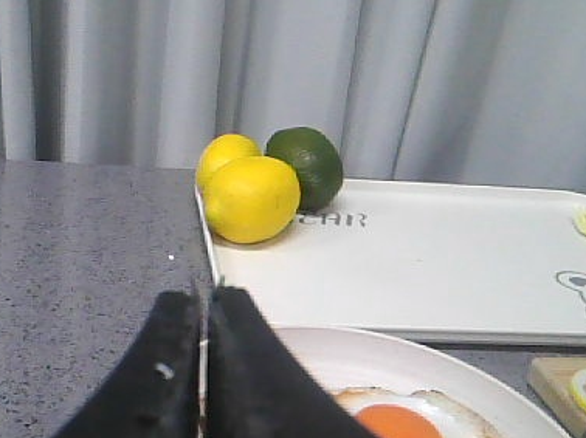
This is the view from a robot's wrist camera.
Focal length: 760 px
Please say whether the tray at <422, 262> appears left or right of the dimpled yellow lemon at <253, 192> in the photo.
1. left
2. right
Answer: 2
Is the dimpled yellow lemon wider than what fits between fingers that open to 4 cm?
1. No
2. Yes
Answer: 2
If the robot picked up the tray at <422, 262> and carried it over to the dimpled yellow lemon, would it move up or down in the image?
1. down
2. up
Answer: 2
